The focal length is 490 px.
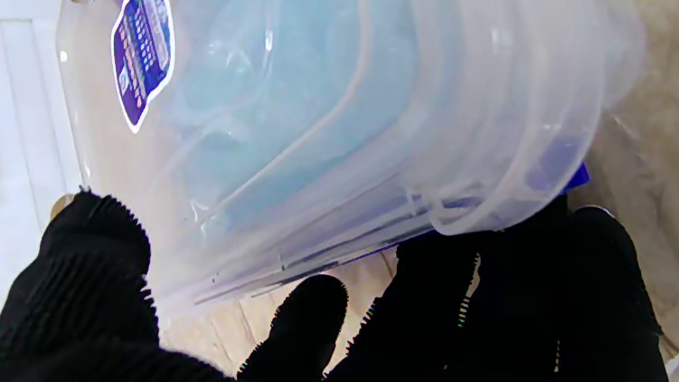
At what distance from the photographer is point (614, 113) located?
113mm

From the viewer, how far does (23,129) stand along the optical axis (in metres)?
0.427

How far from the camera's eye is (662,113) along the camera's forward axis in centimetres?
10.6

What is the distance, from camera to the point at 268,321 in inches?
10.32

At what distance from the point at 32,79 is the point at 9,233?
142mm

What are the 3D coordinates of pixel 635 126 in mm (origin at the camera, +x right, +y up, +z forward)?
(65, 14, 110)

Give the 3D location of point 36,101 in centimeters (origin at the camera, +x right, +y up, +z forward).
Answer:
(-27.6, 8.1, 43.7)

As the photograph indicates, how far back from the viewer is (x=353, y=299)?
7.77 inches

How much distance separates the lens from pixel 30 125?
0.431 metres

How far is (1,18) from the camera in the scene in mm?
440

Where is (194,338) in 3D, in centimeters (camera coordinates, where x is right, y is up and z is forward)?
(-10.2, -10.2, 34.9)

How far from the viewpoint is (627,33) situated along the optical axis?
0.354 ft

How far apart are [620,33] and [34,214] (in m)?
0.448

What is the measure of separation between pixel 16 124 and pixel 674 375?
1.598 ft

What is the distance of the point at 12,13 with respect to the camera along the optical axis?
0.445m
